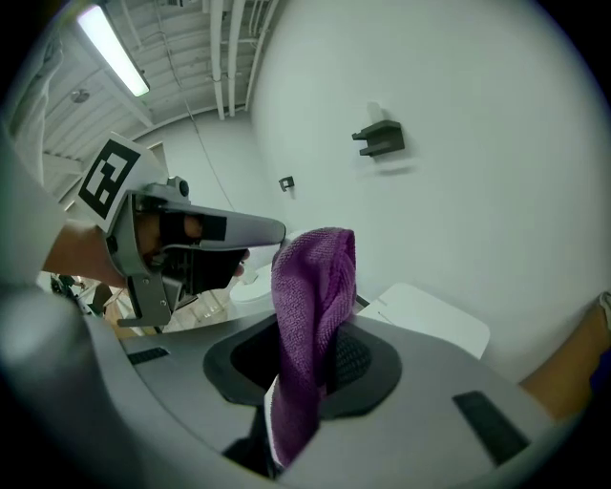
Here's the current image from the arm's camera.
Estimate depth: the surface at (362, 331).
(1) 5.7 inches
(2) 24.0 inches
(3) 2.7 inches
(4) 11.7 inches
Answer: 3
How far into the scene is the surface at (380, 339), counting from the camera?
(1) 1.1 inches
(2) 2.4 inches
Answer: 2
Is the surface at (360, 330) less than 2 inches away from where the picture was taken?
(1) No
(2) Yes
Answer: 1
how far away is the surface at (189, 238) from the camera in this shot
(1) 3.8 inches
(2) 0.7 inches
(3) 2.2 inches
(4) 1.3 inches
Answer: 1
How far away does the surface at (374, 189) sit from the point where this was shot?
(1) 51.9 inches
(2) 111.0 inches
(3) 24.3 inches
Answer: 3
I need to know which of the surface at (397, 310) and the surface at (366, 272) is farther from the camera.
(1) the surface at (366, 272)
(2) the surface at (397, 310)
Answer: 1
